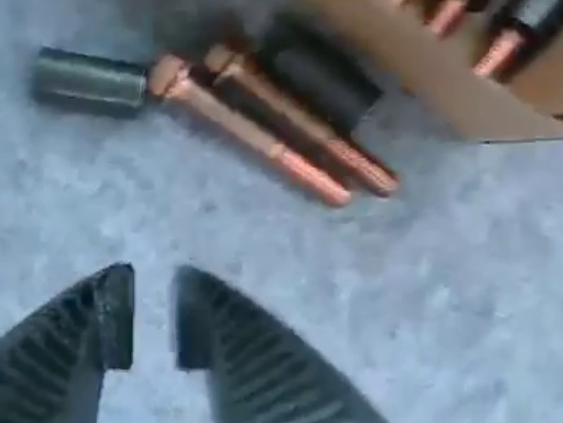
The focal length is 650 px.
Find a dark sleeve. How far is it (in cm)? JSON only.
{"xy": [90, 80], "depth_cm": 21.0}
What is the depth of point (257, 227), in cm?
22.2
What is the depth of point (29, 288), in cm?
21.9
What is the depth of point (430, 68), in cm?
19.0
